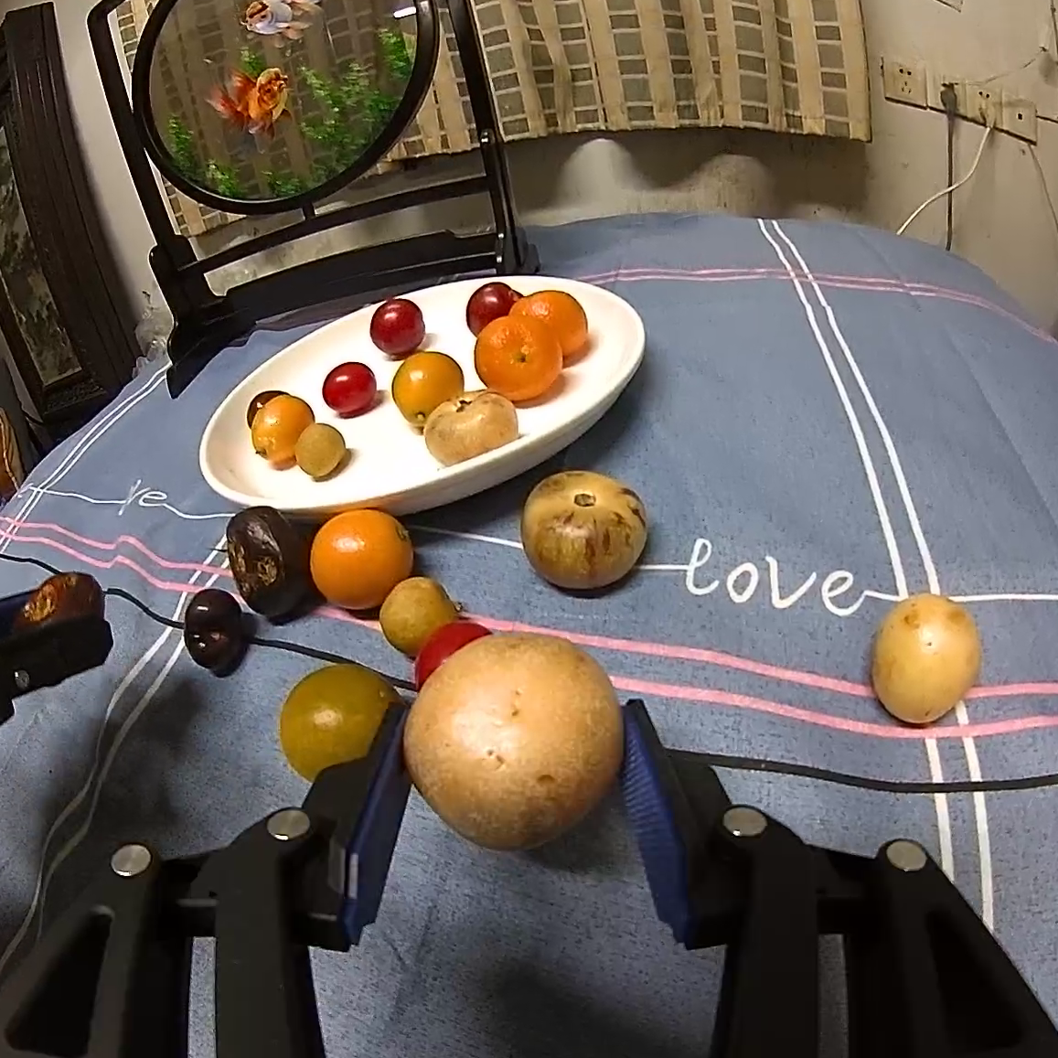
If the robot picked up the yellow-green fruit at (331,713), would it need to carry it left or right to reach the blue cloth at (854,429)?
Right
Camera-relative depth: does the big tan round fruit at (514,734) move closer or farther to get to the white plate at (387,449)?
Farther
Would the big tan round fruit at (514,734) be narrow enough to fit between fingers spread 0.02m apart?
No
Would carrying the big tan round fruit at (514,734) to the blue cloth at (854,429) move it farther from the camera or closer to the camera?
Farther
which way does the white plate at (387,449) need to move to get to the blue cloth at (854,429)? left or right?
Right
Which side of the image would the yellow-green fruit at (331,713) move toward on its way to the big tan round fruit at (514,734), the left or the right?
Right
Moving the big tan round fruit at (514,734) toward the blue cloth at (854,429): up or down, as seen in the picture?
Up
